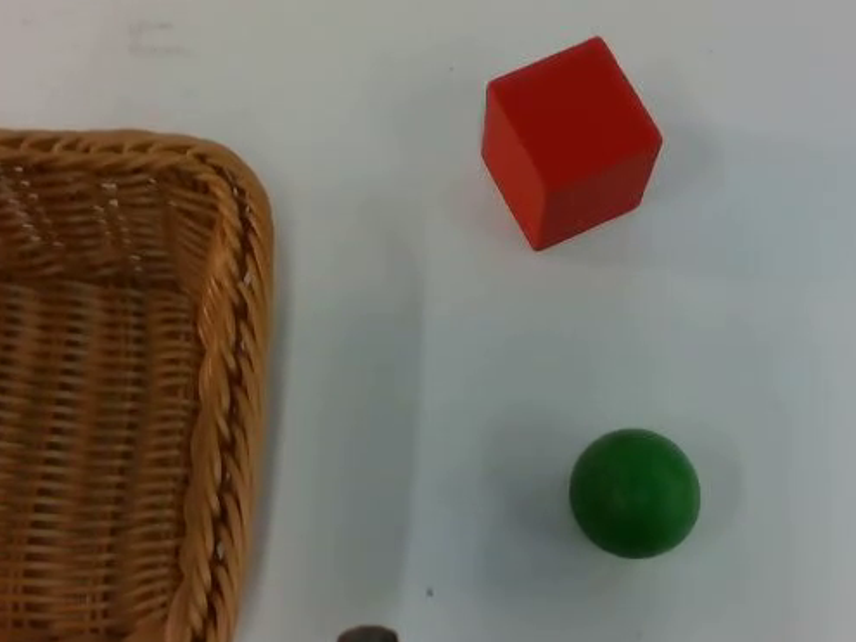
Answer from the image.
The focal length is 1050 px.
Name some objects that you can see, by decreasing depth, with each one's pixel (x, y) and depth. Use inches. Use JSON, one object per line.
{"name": "red cube", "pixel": [571, 147], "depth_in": 14.8}
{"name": "green ball", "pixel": [635, 494], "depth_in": 13.5}

